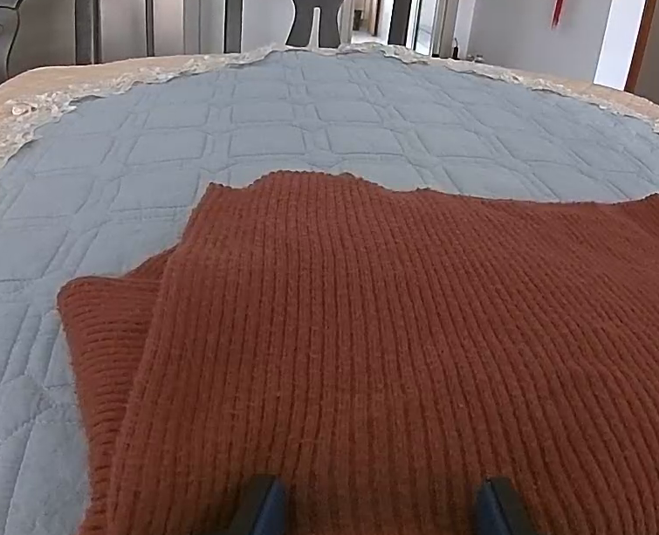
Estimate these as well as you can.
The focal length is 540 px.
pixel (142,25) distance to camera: 39.6 inches.
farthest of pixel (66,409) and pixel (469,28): Pixel (469,28).
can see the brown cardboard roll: No.
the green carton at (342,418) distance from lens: Not in view.
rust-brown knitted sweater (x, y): (429,344)
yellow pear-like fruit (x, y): Yellow pear-like fruit not found.
